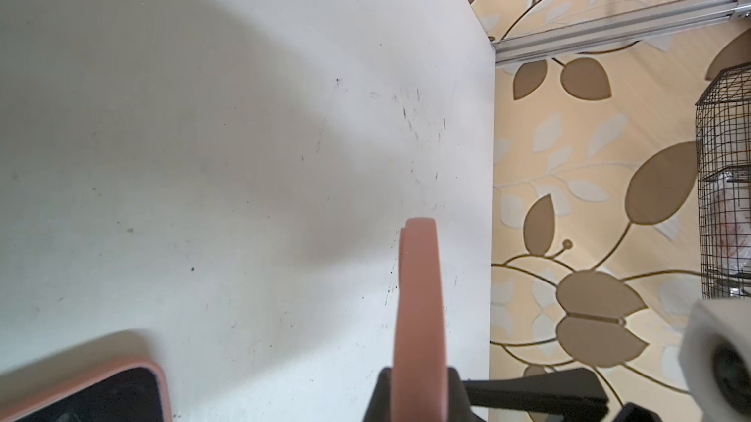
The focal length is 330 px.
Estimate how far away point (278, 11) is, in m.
0.200
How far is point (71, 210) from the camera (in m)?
0.120
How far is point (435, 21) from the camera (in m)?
0.399
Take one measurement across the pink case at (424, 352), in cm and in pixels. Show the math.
Physical size ≈ 1.0 cm
Opposite edges: (393, 352), (446, 353)
Apparent size = sqrt((446 - 393)^2 + (353 - 352)^2) = 53 px
